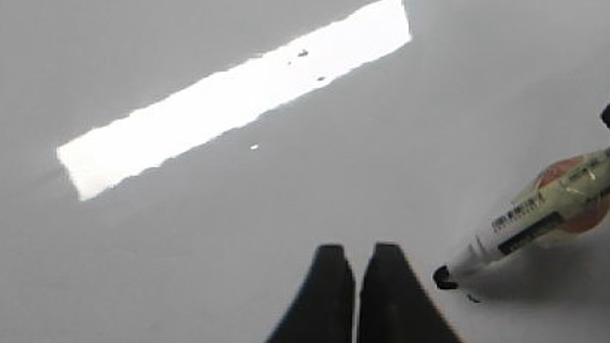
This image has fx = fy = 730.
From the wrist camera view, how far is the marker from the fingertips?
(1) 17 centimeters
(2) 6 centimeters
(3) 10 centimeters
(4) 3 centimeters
(1) 17 centimeters
